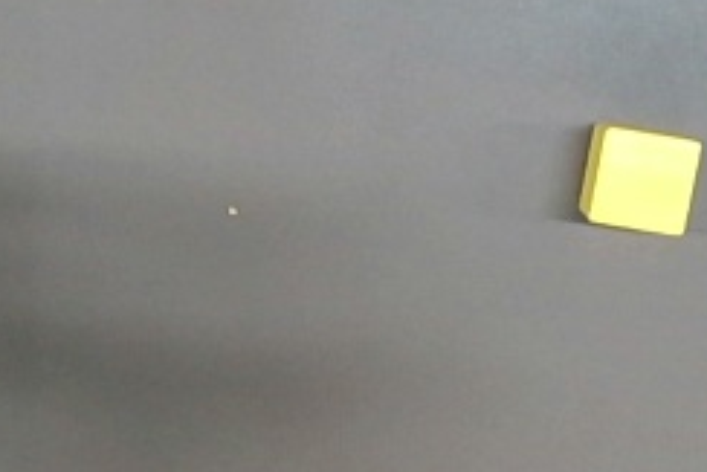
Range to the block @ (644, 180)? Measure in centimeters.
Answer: 57.3 centimeters.
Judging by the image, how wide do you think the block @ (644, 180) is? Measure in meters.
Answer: 0.057 meters.
